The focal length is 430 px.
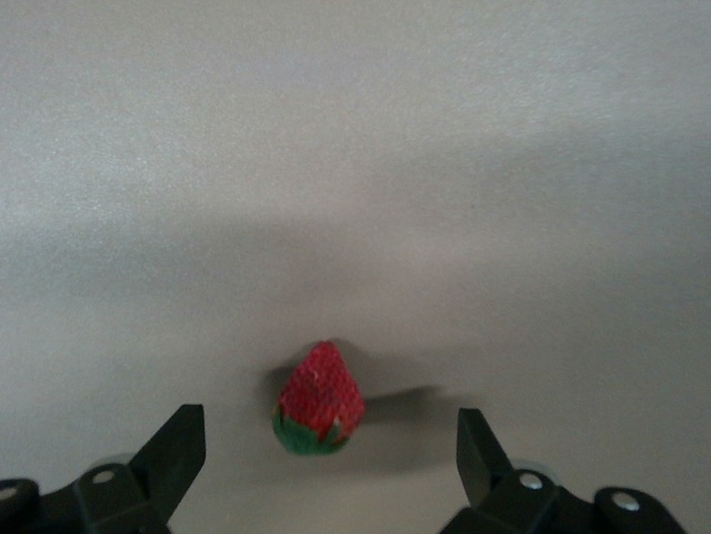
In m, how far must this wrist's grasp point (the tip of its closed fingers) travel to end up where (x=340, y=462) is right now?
0.019

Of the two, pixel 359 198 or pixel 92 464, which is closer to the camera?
pixel 359 198

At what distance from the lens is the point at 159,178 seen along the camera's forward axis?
15.3cm

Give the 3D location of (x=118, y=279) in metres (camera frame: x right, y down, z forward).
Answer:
(-0.091, 0.003, 0.161)

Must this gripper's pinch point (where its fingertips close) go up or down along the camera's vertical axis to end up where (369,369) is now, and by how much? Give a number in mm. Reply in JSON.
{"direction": "up", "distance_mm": 24}

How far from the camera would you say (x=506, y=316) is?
16.0cm

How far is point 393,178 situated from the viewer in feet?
0.495

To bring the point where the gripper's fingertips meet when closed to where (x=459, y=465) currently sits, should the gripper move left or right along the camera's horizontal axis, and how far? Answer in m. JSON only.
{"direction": "right", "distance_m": 0.045}

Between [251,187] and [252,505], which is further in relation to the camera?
[252,505]

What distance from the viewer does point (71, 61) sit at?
0.477 feet

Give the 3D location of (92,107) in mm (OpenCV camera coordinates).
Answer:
(-93, -57, 148)

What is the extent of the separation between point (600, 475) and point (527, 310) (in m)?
0.078

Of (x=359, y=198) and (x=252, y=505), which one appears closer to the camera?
(x=359, y=198)

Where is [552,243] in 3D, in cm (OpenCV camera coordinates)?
(7.0, -1.0, 15.4)

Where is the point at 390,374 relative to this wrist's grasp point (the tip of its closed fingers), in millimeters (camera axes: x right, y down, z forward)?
(22, -23, 2)

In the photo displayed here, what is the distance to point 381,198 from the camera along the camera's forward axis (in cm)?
15.2

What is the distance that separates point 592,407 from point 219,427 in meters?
0.148

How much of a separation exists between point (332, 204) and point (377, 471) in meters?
0.109

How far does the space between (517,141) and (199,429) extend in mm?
148

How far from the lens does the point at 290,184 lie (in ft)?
0.499

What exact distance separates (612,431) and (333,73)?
0.171 metres

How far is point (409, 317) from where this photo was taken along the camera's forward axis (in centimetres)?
16.1

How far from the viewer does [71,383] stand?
0.171 m

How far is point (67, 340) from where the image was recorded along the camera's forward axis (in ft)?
0.548

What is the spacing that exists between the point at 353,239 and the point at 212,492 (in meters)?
0.123
